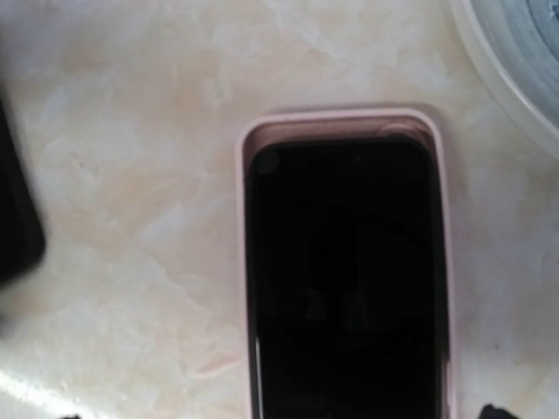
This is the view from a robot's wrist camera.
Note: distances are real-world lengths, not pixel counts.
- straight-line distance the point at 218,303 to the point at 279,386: 0.041 m
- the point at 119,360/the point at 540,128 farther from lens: the point at 119,360
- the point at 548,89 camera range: 0.167 m
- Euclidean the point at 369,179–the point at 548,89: 0.089 m
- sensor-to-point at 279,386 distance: 0.165 m
